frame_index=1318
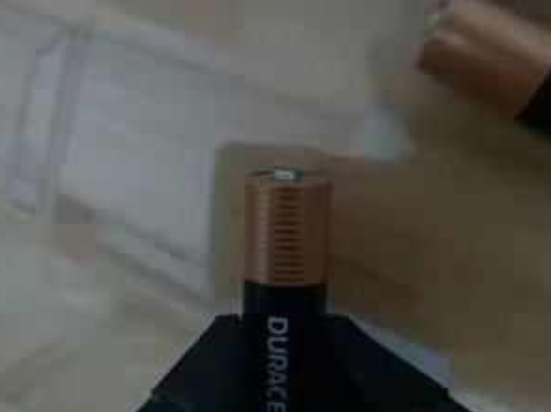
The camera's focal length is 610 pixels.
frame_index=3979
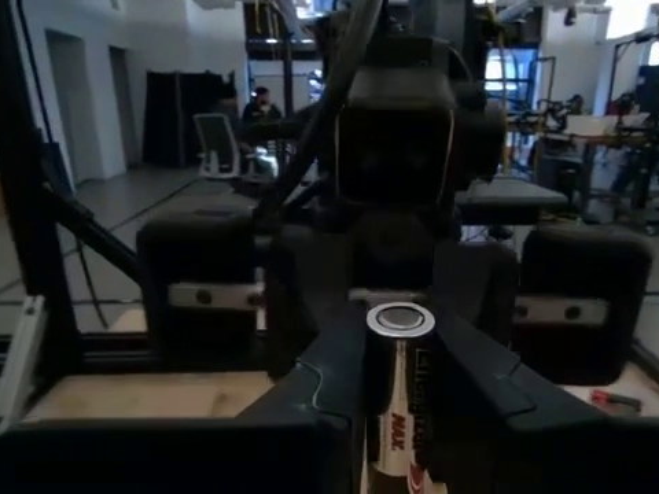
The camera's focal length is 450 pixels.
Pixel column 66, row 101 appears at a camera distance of 519 cm.
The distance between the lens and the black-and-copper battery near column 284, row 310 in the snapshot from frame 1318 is 9 cm.
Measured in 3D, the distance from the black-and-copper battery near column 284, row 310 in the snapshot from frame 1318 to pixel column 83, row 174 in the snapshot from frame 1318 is 6 cm.
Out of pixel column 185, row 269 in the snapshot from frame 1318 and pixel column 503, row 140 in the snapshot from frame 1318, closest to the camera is pixel column 503, row 140 in the snapshot from frame 1318.
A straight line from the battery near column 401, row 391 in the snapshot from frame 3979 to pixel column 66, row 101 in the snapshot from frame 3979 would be 617 cm long.
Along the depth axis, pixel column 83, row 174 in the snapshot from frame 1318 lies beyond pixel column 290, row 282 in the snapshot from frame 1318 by 3 cm.
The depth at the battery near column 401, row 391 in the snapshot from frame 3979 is 9 cm.
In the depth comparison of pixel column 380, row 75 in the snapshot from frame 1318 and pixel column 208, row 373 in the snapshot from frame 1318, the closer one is pixel column 208, row 373 in the snapshot from frame 1318.
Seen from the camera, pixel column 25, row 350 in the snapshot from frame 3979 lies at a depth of 50 cm.
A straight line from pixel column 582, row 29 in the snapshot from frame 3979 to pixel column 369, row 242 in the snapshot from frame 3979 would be 598 cm long.
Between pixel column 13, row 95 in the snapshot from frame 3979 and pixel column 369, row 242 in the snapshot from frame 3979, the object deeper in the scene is pixel column 13, row 95 in the snapshot from frame 3979.
